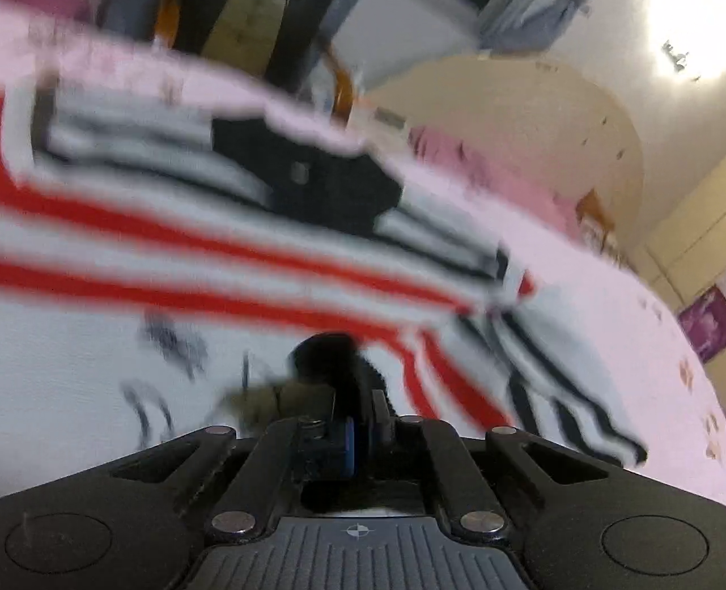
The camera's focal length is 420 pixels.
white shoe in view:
nope
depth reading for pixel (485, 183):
1.59 metres
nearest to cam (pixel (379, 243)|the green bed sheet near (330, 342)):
not in view
